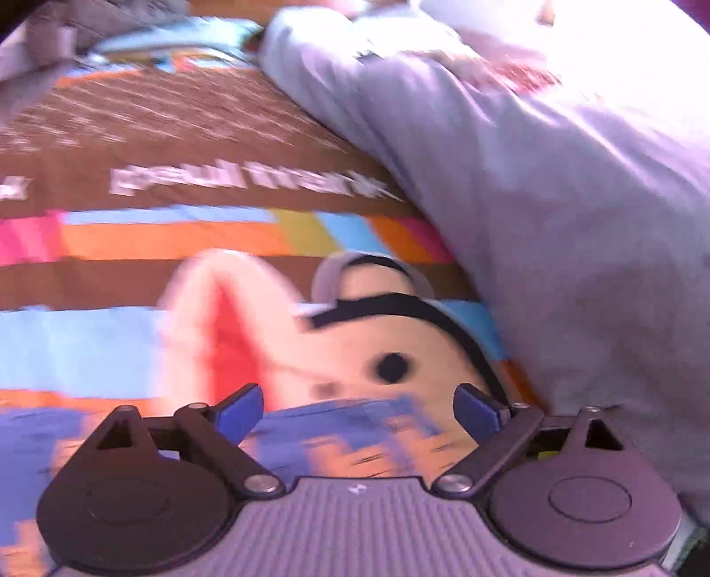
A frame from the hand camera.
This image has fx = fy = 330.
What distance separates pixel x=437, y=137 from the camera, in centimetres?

Roughly 37.6 centimetres.

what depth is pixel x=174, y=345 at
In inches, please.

Roughly 9.3 inches.

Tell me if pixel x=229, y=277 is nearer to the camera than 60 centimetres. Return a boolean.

True

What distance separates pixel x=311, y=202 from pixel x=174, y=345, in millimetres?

Roughly 265 millimetres.

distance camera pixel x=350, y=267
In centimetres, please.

Roughly 36.0 centimetres.

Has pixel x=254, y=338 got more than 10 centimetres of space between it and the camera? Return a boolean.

True

